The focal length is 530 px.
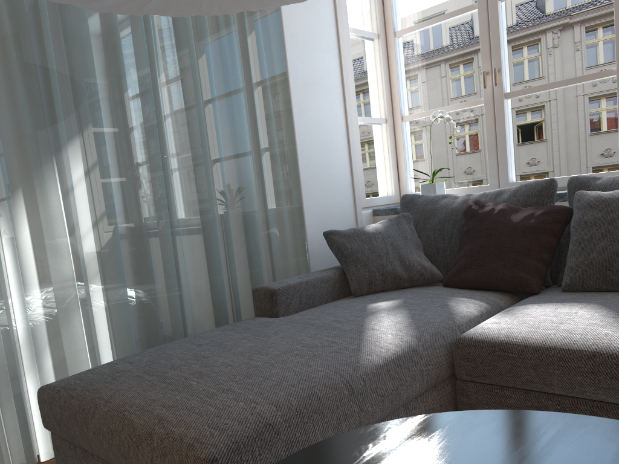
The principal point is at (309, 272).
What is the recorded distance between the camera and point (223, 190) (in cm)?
255

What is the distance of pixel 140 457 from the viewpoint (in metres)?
1.29

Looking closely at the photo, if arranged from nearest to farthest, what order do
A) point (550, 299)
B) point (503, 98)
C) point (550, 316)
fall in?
point (550, 316), point (550, 299), point (503, 98)

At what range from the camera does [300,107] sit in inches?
115

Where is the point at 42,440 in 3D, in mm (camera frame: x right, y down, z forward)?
(-980, 616, 1959)

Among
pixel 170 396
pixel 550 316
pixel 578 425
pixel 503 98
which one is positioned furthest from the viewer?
pixel 503 98

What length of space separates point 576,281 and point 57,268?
1.98 meters

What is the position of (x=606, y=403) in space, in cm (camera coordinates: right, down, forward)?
(83, 37, 150)

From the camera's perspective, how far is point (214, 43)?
2498 mm

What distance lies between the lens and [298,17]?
2903 millimetres

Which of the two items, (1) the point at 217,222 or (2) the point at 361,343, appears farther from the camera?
(1) the point at 217,222

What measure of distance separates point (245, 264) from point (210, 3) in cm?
141

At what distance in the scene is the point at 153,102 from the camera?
7.45ft

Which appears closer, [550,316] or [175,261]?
[550,316]

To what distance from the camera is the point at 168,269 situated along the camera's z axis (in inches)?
91.9

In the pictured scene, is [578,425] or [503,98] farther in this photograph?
[503,98]

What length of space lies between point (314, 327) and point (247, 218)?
896 mm

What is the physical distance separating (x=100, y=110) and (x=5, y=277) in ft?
2.42

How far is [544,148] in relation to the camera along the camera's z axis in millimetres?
55975

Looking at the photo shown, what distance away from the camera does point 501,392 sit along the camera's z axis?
5.56ft

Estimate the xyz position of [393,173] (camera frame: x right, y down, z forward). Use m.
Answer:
(0.56, -0.65, 3.55)

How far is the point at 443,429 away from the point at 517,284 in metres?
1.40

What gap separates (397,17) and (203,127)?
3951cm
